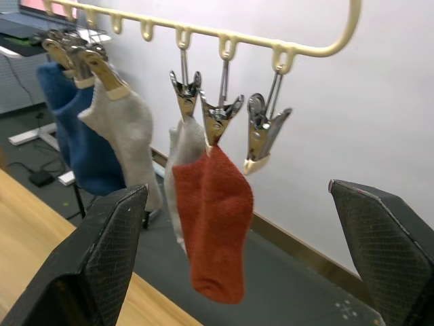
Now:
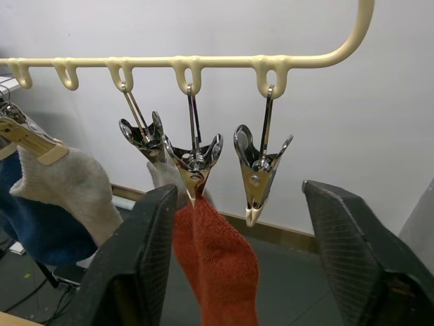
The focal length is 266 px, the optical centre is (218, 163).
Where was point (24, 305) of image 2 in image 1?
hidden
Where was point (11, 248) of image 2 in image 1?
[60, 178]
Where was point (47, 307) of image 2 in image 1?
hidden
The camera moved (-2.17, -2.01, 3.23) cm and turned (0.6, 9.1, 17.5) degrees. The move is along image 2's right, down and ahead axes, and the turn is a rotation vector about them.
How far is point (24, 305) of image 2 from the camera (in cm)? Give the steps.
Same point in image 1: hidden, so can't triangulate
Depth by eye: about 92.3 cm
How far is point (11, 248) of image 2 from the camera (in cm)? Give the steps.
Same point in image 1: (60, 178)
Lens distortion: small
Without the rotation = (60, 178) rotated by (-0.6, -9.1, -17.5) degrees = (11, 242)
Parallax in y = 242 - 248 = -6 px, too small to triangulate
Depth by eye: about 109.3 cm
